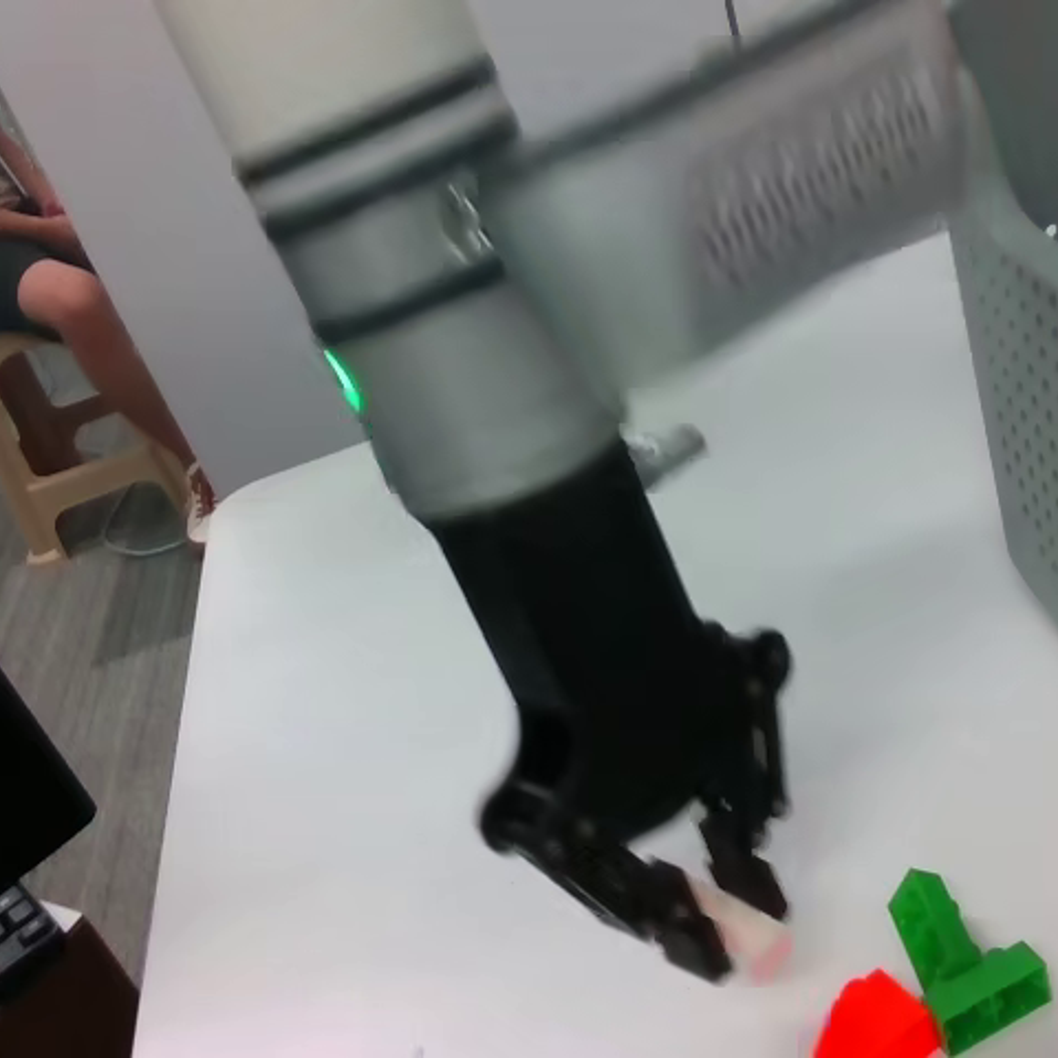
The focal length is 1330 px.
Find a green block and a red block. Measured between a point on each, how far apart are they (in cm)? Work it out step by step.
Green block: pixel (955, 957), depth: about 35.0 cm
Red block: pixel (876, 1023), depth: about 33.8 cm
Difference in the image plane: about 2.7 cm
Depth difference = 35.0 - 33.8 = 1.2 cm
Distance = sqrt(difference in the image plane^2 + depth difference^2) = sqrt(2.7^2 + 1.2^2) = 3.0 cm
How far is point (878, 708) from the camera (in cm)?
45.0
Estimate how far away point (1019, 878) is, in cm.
37.9
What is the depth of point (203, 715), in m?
0.566
